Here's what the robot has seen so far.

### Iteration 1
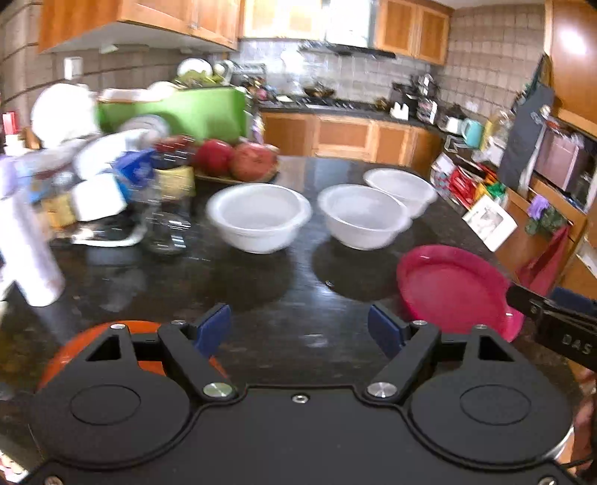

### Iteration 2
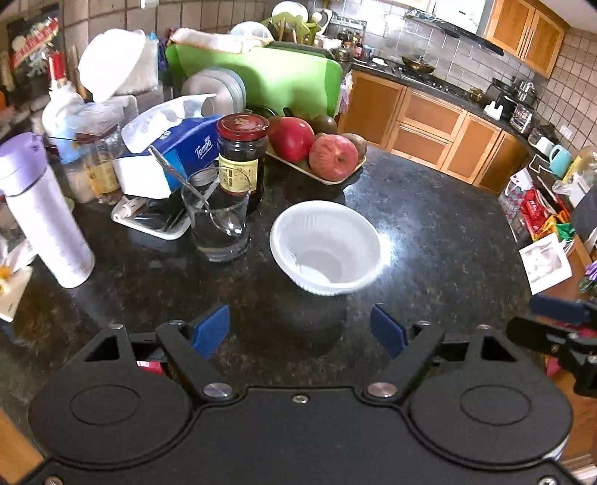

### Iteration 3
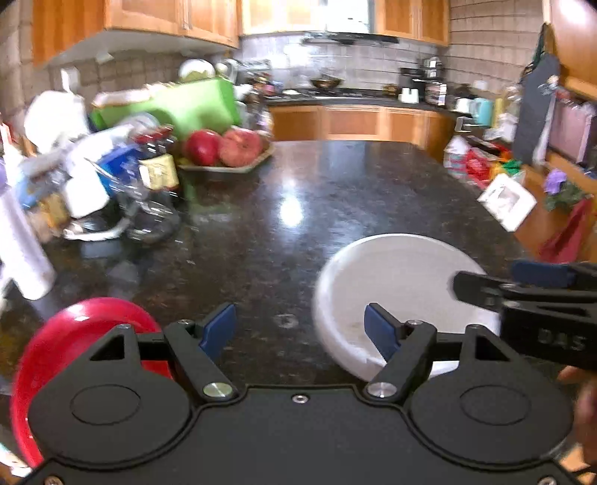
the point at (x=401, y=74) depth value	257.1 cm
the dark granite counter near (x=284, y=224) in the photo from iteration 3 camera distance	37.5 cm
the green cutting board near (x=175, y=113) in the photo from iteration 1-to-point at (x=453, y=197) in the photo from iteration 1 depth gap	151.2 cm
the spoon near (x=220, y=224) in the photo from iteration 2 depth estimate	33.0 cm
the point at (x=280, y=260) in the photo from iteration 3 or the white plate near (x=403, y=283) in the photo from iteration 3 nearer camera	the white plate near (x=403, y=283) in the photo from iteration 3
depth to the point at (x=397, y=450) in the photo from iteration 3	4.1 cm
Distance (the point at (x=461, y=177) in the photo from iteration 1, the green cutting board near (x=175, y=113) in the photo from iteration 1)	215.4 cm
